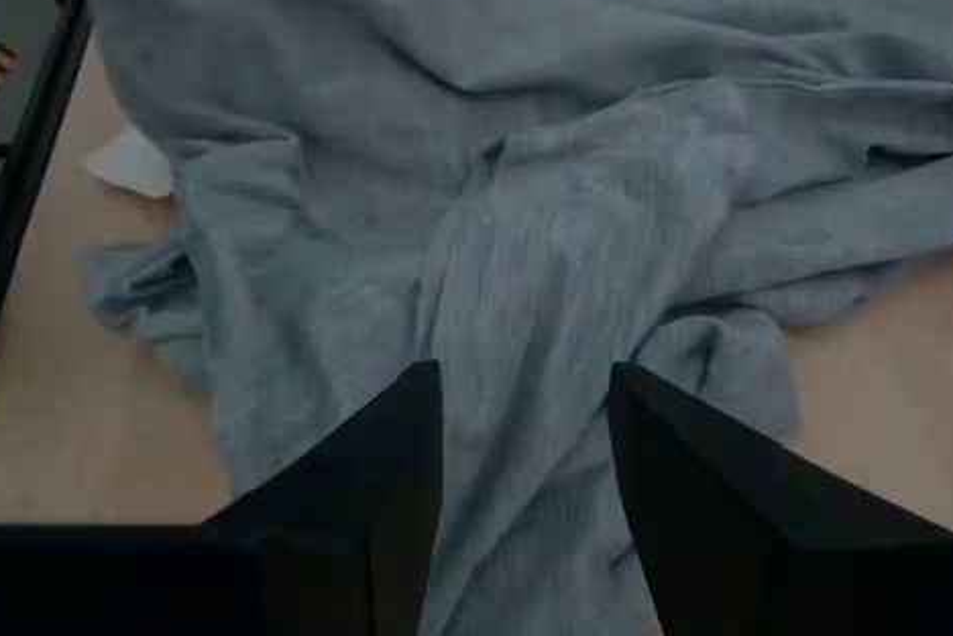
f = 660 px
- On which side, left or right, of the fingers is the grey cloth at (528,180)? Answer in a sentence.
- For alignment with the grey cloth, the direction of travel is right.
- how far do I still have to push forward to be even with the grey cloth
Answer in a sentence.
- Along where the gripper points, the separation between its tips and the grey cloth is 12 cm.
